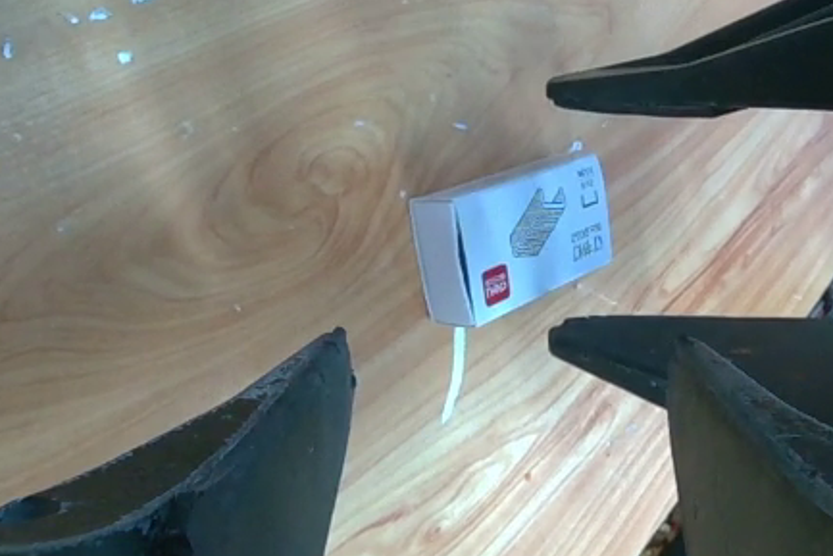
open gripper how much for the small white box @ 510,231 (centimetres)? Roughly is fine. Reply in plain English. A grasp on the small white box @ 510,231 requires a jaw opening of about 3 cm.
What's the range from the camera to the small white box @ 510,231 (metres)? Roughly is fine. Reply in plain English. The small white box @ 510,231 appears at a camera distance of 0.19 m.
